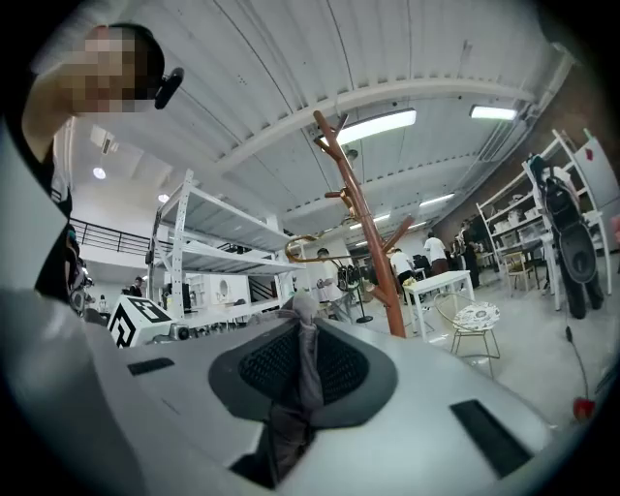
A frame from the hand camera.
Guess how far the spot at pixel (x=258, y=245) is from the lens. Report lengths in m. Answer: Around 2.261 m.
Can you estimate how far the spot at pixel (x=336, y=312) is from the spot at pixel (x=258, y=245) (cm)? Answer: Around 166.6 cm.
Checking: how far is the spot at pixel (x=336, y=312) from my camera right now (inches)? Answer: Around 87.9 in.
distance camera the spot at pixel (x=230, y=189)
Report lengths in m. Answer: Around 2.223 m.
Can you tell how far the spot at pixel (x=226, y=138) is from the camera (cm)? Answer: Around 140.4 cm.
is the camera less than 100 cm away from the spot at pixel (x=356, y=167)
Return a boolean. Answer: False
